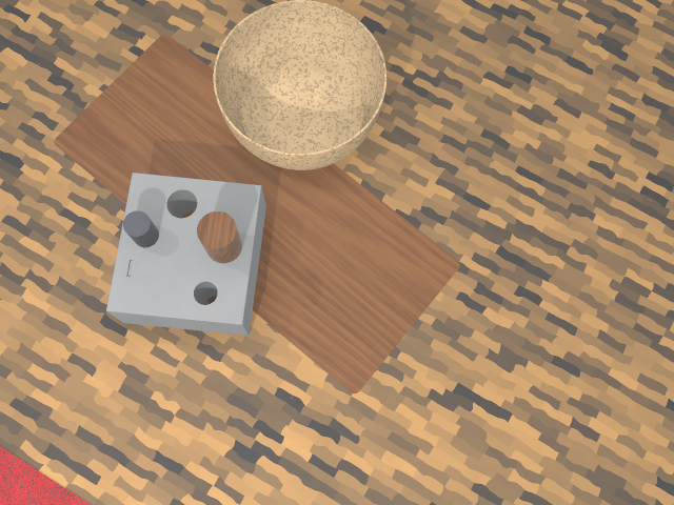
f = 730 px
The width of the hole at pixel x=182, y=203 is 3.4 cm.
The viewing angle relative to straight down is 16 deg.
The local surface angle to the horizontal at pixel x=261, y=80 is 1 deg.
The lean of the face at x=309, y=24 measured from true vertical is 10 deg.
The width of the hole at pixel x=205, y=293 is 2.6 cm.
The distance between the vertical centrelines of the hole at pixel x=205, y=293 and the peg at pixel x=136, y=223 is 9.4 cm.
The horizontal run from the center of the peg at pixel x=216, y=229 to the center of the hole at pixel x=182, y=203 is 6.8 cm.
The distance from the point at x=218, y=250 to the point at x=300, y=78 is 29.4 cm.
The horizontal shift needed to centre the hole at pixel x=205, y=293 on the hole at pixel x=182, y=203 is 10.6 cm.
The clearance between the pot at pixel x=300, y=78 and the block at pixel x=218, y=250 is 3.4 cm.
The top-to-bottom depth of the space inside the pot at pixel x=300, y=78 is 8.7 cm.
